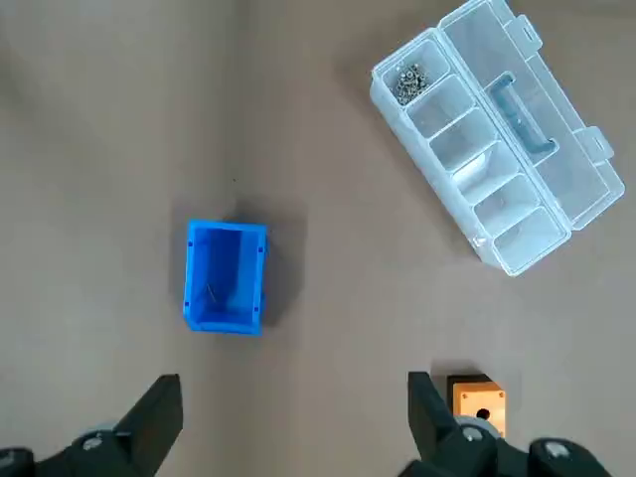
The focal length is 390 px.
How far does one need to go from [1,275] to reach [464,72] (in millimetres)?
792

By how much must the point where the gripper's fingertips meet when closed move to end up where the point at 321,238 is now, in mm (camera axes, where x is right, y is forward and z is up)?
(12, 481, 58)

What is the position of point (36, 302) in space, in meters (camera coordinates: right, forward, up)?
(-0.473, 0.638, -0.104)

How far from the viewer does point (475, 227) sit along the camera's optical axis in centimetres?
56.2

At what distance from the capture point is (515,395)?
0.66 meters

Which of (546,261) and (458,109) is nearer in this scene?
(458,109)

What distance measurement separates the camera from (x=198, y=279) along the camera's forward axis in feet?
1.94

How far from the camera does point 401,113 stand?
0.53m

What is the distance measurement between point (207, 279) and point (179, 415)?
51.7 centimetres

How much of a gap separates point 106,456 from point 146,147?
61.6 centimetres

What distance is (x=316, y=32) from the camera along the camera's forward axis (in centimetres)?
61.4

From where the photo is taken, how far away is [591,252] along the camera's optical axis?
25.25 inches

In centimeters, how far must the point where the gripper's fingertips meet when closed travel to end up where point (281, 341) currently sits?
50.7

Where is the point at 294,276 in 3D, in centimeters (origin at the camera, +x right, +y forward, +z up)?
(-4.1, 64.0, -6.1)

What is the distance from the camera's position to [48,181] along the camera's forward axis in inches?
24.65

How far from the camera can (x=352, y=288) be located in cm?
64.2

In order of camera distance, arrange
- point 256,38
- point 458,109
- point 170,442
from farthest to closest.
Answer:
point 256,38, point 458,109, point 170,442

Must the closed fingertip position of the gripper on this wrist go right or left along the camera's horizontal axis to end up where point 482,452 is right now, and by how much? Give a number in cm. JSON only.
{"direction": "right", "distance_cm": 4.6}

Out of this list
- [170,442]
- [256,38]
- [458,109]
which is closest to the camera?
[170,442]

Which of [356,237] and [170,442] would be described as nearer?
[170,442]

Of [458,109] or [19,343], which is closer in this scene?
[458,109]

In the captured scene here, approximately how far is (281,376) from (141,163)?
0.42 metres

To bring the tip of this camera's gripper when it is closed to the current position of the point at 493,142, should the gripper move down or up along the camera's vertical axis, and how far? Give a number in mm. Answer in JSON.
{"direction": "up", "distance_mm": 191}

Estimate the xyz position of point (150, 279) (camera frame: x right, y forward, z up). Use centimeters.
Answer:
(-28.1, 63.8, -6.6)

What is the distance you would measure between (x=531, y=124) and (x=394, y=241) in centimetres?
27.3

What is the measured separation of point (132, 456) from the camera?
0.343 feet

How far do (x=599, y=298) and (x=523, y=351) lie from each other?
0.514ft
